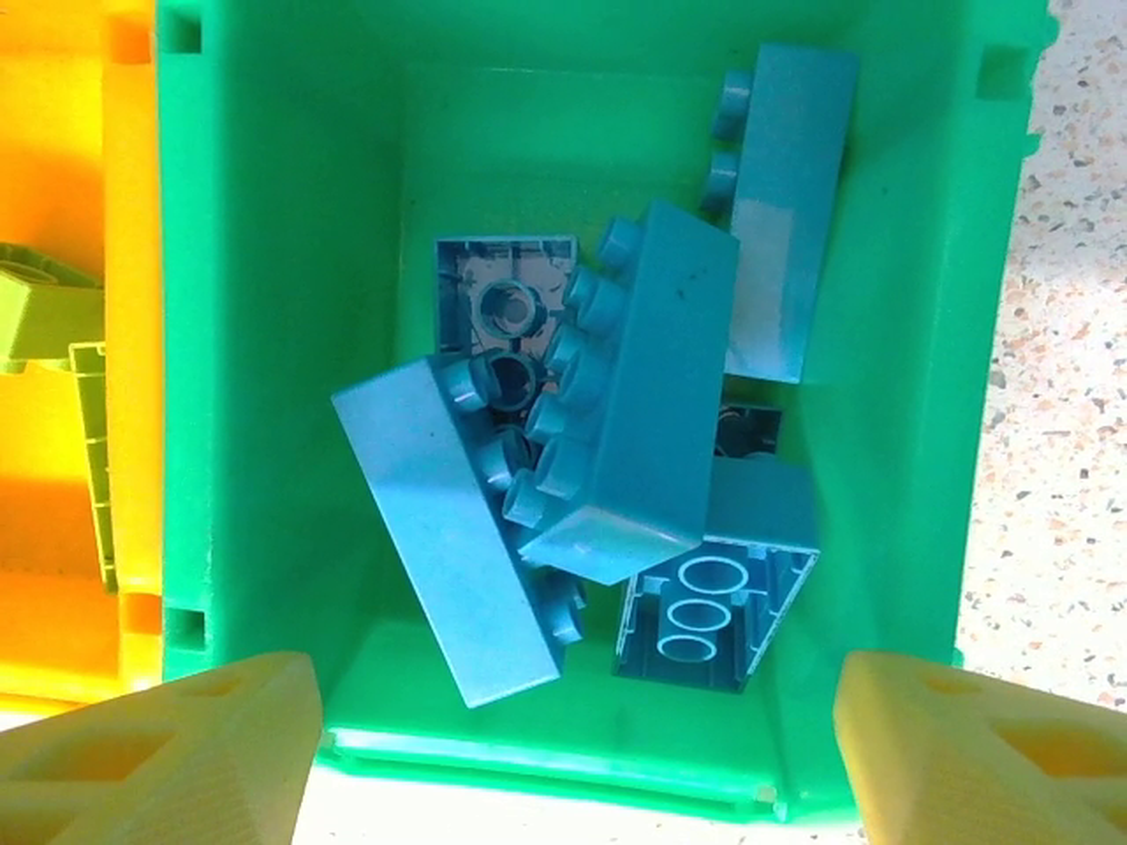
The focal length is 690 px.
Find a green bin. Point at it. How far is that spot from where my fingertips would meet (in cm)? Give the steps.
Where the fingertips would meet: pixel (576, 685), depth ≈ 9.3 cm
Green bin: pixel (342, 132), depth ≈ 13.5 cm
Forward = object depth - fingertip depth = 13.5 - 9.3 = 4.2 cm
Right of the fingertips ≈ -4.5 cm
Down from the fingertips ≈ -9.3 cm
Straight-line distance = √(forward² + right² + down²) = √(4.2² + (-4.5)² + (-9.3)²) = 11.2 cm
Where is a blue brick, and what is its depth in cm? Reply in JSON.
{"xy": [611, 502], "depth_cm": 10.1}
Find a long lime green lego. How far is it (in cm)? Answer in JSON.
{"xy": [53, 307], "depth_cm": 16.3}
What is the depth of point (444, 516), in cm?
12.3
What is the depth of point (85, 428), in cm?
16.6
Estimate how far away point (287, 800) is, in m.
0.084
